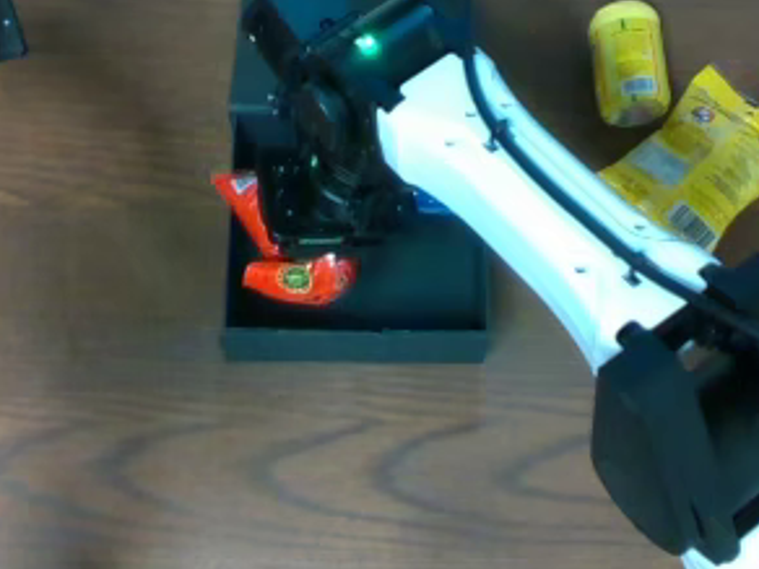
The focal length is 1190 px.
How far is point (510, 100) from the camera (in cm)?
57.2
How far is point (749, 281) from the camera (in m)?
0.500
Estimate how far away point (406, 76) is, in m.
0.584
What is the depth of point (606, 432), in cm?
52.6
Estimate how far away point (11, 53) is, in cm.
74.2
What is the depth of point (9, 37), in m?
0.740
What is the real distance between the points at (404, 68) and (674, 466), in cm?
23.1
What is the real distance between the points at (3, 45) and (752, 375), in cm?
48.7
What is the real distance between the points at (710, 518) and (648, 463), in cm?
4.9
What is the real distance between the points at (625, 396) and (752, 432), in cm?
8.7
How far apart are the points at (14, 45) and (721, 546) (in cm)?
50.7
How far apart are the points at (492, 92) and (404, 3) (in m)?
0.075
